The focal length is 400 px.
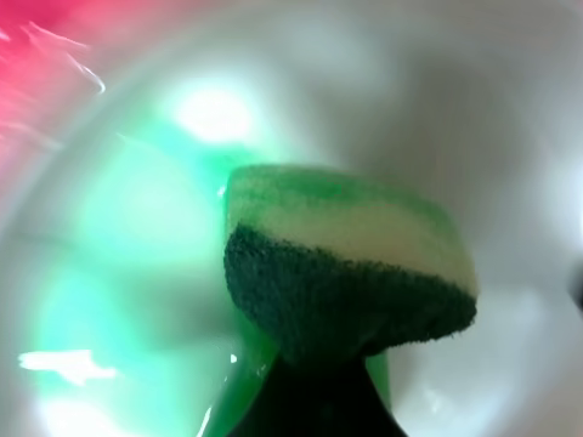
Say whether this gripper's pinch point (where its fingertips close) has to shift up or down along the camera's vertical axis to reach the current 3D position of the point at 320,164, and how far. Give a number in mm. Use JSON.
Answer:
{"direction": "up", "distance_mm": 46}

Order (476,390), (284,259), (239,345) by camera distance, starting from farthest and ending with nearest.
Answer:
(476,390)
(239,345)
(284,259)

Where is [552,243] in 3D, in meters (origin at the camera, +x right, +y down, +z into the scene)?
(0.083, 0.008, 0.119)

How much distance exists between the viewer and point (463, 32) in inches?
3.52

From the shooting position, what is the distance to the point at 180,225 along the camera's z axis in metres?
0.087

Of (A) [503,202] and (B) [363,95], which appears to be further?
(A) [503,202]

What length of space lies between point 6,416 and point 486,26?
0.142m

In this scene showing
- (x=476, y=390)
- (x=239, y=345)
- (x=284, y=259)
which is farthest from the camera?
(x=476, y=390)

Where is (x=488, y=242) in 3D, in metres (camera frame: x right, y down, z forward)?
(0.059, 0.007, 0.113)

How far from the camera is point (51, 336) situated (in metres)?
0.087

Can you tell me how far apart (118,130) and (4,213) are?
0.026 m

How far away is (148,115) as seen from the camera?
3.10 inches

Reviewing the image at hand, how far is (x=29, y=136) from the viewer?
7.6cm

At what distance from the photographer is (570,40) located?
10.1 centimetres

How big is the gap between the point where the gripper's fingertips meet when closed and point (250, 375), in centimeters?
2.0

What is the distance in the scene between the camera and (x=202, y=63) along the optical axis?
0.255ft

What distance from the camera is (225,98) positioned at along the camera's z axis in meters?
0.081

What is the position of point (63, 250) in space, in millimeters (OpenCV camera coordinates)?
(-46, 7, 83)

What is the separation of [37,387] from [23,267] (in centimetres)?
2.9

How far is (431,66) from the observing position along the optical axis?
0.090 metres

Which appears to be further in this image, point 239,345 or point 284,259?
point 239,345

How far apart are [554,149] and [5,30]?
0.434 ft

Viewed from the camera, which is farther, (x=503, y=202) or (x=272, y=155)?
(x=503, y=202)

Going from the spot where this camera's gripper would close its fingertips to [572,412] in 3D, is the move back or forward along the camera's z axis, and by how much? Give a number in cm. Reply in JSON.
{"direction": "forward", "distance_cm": 4.4}

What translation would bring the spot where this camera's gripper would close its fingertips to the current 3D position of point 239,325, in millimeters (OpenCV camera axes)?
(-19, -8, 3)

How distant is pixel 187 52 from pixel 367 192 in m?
0.049

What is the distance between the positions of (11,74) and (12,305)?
4.5 centimetres
